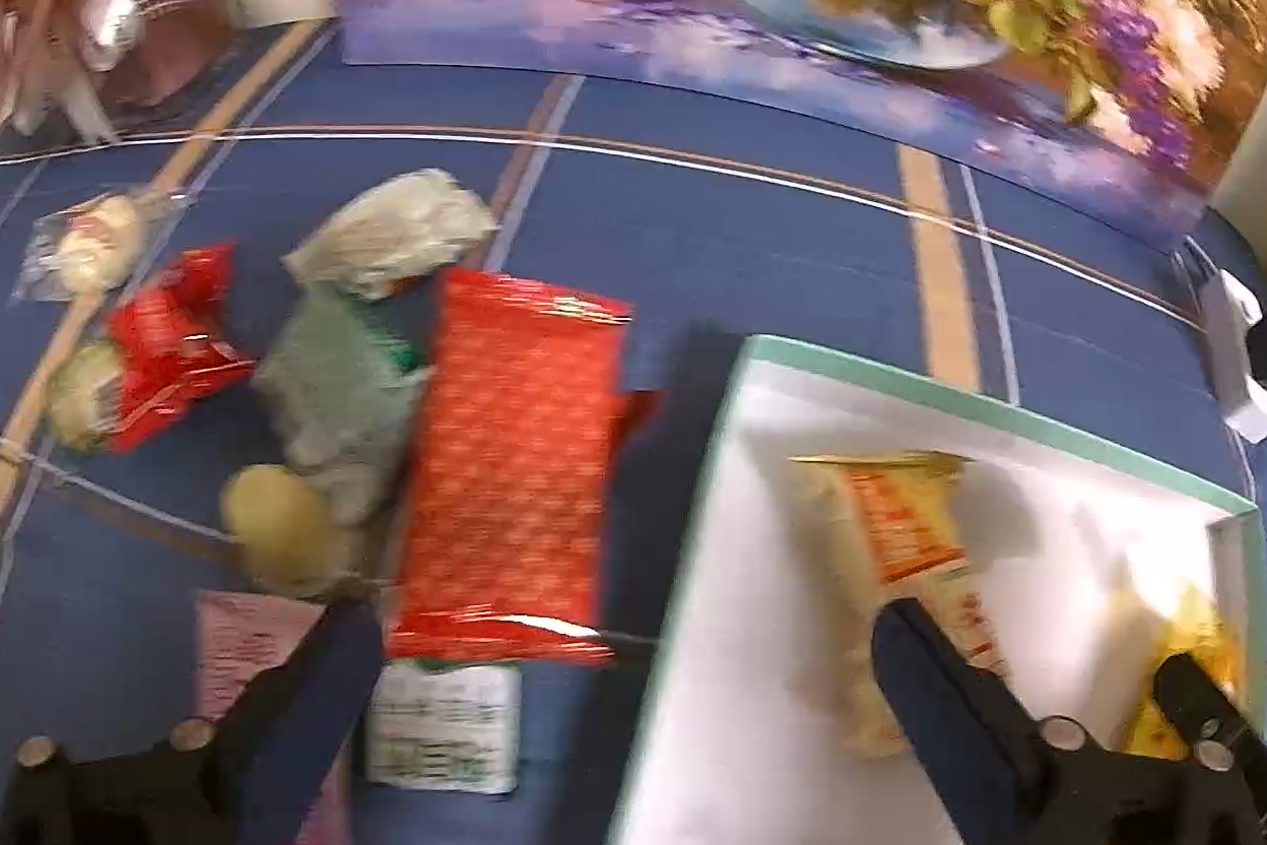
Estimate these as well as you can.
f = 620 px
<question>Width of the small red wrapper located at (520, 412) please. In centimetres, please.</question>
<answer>6 cm wide.</answer>
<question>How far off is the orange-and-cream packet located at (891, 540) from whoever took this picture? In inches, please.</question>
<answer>It's about 7 in away.</answer>
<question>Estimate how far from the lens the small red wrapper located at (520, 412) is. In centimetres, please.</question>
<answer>The camera is 18 cm from the small red wrapper located at (520, 412).</answer>
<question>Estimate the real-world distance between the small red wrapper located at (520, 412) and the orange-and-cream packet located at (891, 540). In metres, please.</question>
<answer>roughly 0.12 m</answer>
